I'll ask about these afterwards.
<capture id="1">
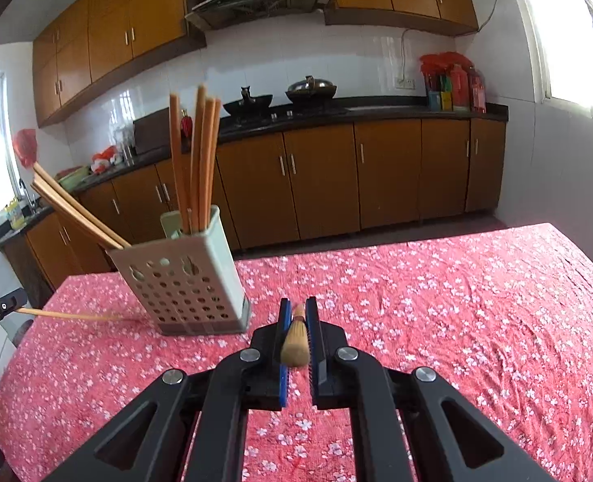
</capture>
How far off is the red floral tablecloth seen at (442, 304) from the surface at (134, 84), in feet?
From the surface at (134, 84) to the red floral tablecloth seen at (442, 304) it is 7.7 ft.
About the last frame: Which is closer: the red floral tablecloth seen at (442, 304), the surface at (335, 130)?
Checking the red floral tablecloth seen at (442, 304) against the surface at (335, 130), the one with less depth is the red floral tablecloth seen at (442, 304).
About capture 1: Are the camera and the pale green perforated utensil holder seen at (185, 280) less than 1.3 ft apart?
Yes.
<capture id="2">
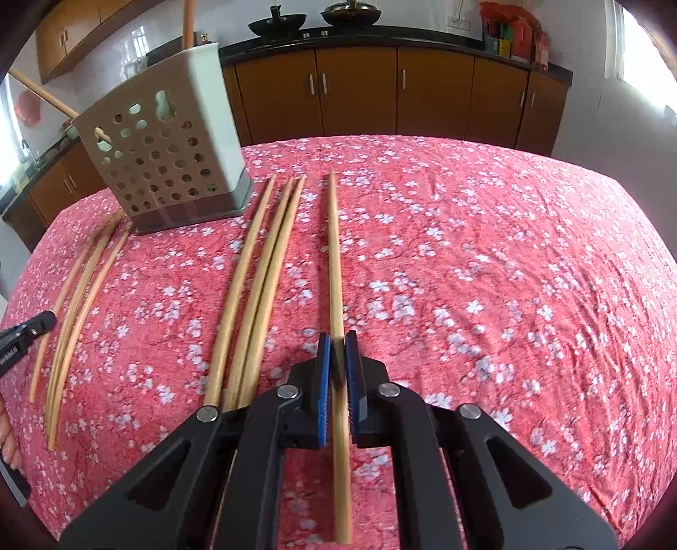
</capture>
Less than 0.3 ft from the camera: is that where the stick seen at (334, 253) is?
No.
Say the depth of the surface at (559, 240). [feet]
From where the picture was taken, the surface at (559, 240) is about 0.6 ft away.
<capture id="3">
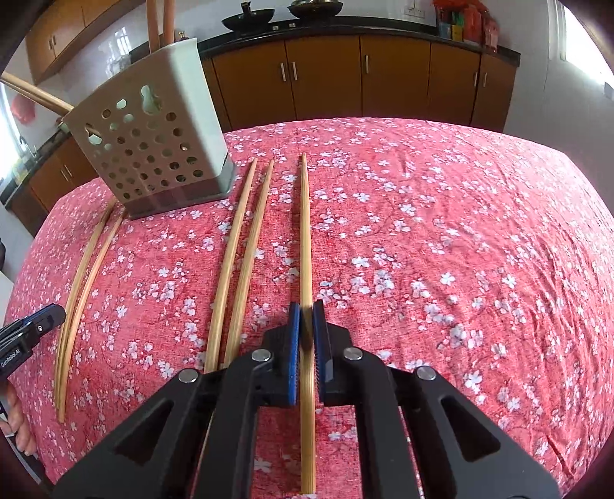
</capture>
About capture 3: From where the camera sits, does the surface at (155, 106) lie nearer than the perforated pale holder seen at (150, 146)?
Yes.
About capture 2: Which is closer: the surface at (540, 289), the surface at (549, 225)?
Measured from the camera, the closer of the surface at (540, 289) and the surface at (549, 225) is the surface at (540, 289).
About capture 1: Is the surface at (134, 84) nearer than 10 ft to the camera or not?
Yes.
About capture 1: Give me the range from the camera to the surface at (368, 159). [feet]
Measured from the camera, the surface at (368, 159) is 4.3 ft away.
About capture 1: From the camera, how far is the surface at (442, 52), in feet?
The estimated depth of the surface at (442, 52) from the camera is 4.5 ft.
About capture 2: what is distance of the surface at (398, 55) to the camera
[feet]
The camera's distance to the surface at (398, 55) comes out to 2.9 ft.
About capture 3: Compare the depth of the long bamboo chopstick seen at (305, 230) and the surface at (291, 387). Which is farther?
Between the long bamboo chopstick seen at (305, 230) and the surface at (291, 387), the more distant from the lens is the long bamboo chopstick seen at (305, 230).
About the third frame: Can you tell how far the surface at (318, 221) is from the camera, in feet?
Relative to the camera, the surface at (318, 221) sits at a depth of 0.6 ft.
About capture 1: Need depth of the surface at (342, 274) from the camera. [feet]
The surface at (342, 274) has a depth from the camera of 1.2 ft.
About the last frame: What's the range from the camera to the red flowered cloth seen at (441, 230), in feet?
The range from the camera to the red flowered cloth seen at (441, 230) is 0.5 ft.
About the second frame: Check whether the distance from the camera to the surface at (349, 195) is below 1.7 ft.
Yes.
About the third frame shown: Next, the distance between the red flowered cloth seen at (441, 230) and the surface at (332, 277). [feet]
A string stretched from the red flowered cloth seen at (441, 230) to the surface at (332, 277) would measure 0.3 ft.
